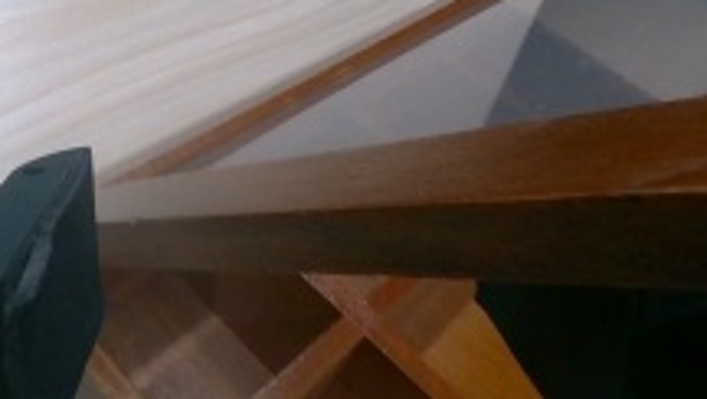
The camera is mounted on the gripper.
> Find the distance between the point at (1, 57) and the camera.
27.7 centimeters
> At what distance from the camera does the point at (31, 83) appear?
27.3 centimeters
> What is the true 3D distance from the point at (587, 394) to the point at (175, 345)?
16.4 centimeters
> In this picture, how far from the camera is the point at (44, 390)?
7.5 centimeters
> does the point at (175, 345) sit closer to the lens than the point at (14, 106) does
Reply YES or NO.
YES
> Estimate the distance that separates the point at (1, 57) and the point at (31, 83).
2.0 centimeters
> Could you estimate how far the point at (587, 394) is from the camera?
8.4 centimeters
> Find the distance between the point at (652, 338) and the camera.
7.6 centimeters
